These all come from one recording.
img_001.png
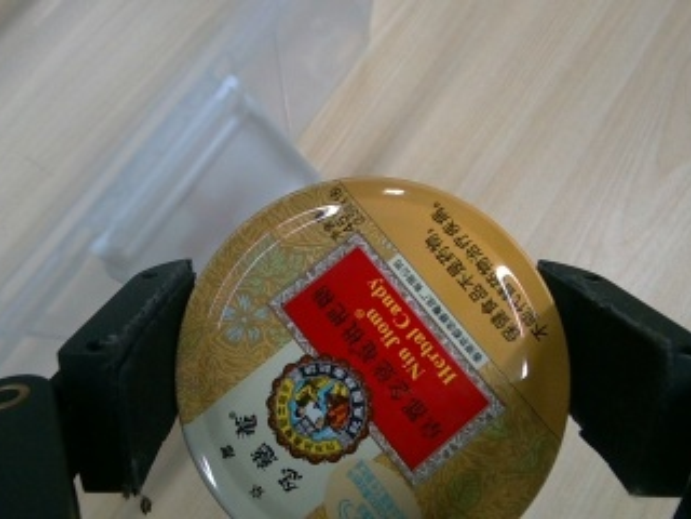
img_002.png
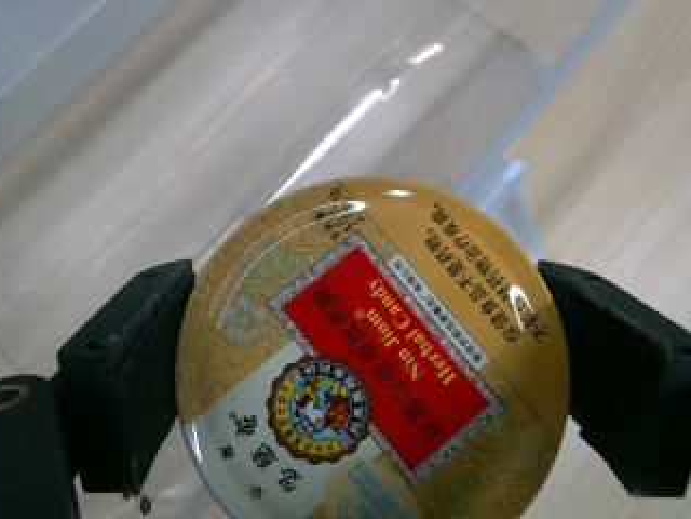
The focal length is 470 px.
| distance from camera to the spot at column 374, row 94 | 25.8 cm |
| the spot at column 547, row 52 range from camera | 26.6 cm |
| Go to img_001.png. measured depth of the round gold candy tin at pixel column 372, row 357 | 7.7 cm |
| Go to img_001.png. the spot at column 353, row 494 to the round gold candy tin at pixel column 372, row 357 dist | 2.2 cm |
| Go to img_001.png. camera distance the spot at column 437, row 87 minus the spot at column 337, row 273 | 16.8 cm |
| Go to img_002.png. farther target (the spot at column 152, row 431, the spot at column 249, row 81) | the spot at column 249, row 81 |
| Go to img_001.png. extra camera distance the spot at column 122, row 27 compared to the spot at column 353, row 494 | 17.5 cm |
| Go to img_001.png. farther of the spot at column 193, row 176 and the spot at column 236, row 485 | the spot at column 193, row 176 |
